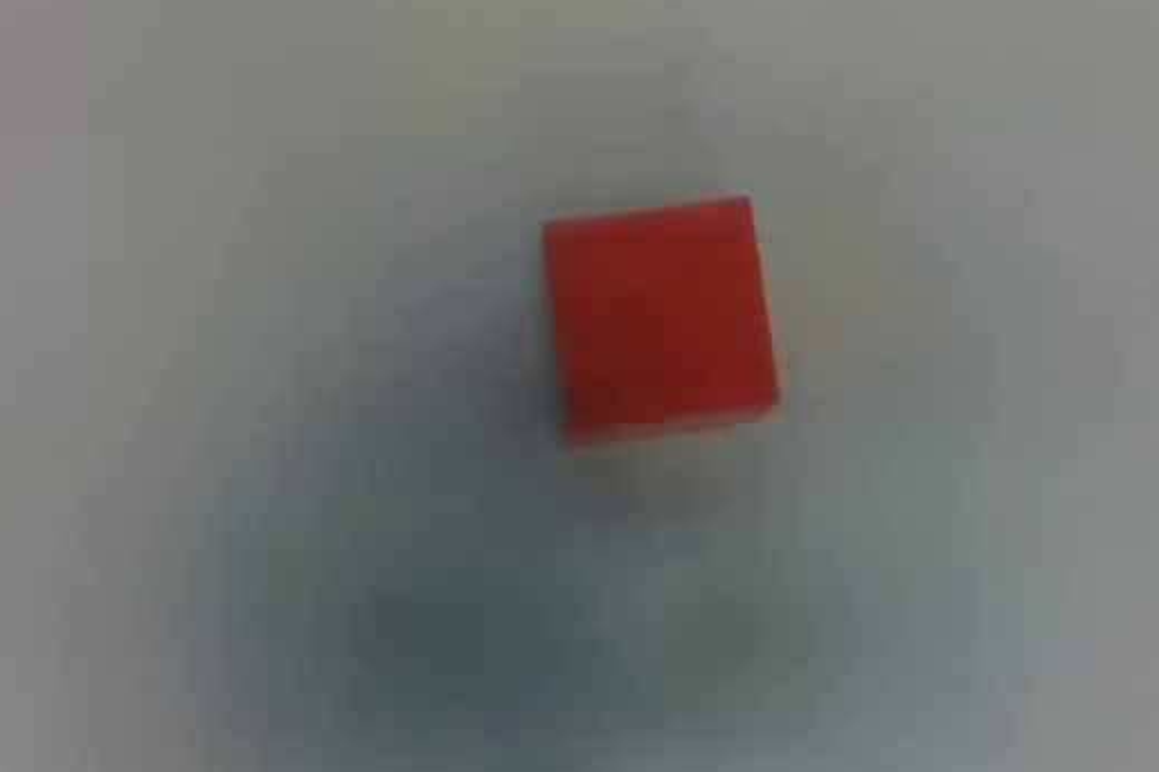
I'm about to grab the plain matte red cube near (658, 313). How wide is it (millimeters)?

Around 41 millimeters across.

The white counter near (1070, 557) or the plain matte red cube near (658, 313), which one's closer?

The closer one is the plain matte red cube.

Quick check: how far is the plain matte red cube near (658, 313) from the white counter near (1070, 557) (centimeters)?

About 11.0 centimeters, straight-line.

